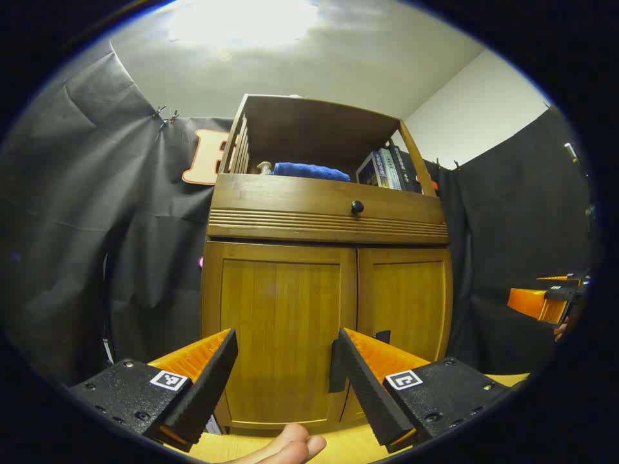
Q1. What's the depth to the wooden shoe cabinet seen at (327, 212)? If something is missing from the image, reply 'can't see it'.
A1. Somewhere near 0.387 m.

